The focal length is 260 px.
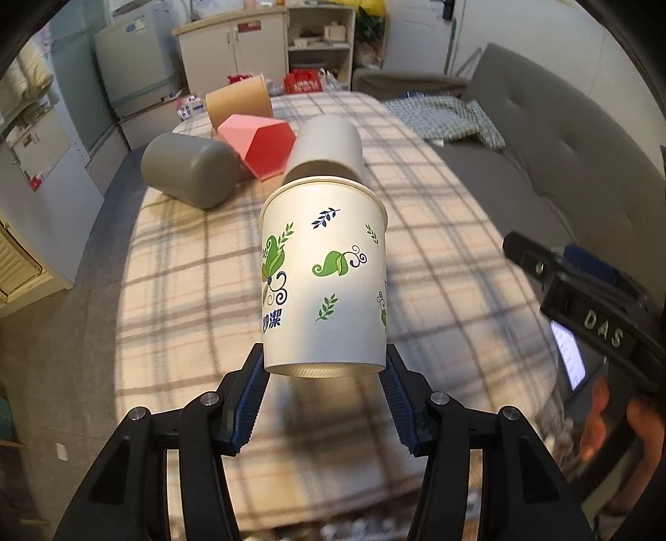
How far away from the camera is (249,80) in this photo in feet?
0.866

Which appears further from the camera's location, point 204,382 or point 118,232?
point 118,232

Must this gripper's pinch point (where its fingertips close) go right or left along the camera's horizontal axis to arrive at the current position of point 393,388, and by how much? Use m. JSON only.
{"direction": "right", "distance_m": 0.027}

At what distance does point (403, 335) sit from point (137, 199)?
55.30 inches

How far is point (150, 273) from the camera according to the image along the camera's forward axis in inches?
7.87

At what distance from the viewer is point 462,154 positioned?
0.679 metres

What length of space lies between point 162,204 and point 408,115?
88.0 cm

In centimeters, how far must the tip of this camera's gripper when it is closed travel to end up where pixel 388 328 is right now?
7.0

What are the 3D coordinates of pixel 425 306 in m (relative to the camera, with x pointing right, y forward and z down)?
(0.080, 0.191, 0.017)

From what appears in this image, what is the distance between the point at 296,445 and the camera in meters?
0.141

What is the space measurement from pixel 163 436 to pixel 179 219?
230 millimetres

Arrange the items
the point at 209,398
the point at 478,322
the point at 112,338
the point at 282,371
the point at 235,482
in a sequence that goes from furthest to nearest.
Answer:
the point at 112,338, the point at 478,322, the point at 235,482, the point at 282,371, the point at 209,398

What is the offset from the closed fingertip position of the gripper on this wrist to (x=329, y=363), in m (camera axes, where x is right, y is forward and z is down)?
(0.002, -0.043, -0.007)

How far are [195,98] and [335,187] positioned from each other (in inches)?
72.38

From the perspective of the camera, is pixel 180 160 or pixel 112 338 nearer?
pixel 180 160

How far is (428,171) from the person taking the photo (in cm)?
28.1

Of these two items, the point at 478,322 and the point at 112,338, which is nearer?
the point at 478,322

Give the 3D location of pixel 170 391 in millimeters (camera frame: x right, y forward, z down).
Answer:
(-113, 152, 79)

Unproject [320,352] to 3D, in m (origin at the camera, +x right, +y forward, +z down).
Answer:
(-0.001, 0.088, 0.024)

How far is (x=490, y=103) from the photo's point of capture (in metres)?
0.682

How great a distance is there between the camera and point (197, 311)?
0.605ft

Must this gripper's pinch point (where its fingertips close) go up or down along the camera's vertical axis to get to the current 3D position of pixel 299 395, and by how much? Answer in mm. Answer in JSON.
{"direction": "down", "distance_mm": 38}

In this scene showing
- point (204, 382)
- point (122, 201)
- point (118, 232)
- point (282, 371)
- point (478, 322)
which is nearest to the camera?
point (282, 371)

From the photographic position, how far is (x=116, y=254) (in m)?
0.842

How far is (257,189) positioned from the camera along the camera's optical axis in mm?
254

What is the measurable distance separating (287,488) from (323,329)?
0.123 metres

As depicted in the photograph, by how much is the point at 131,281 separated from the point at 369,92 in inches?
42.04
